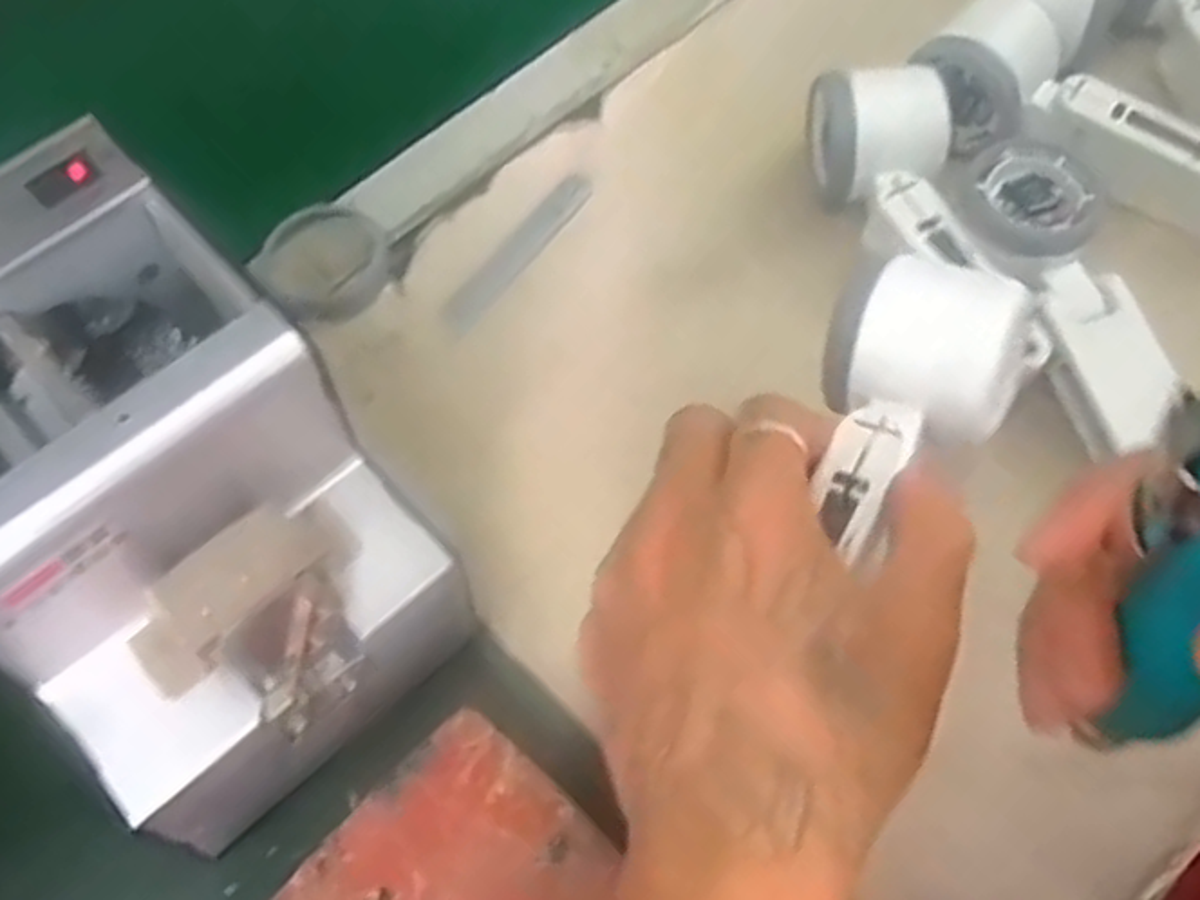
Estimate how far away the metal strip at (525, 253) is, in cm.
51.6
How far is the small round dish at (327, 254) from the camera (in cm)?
49.9
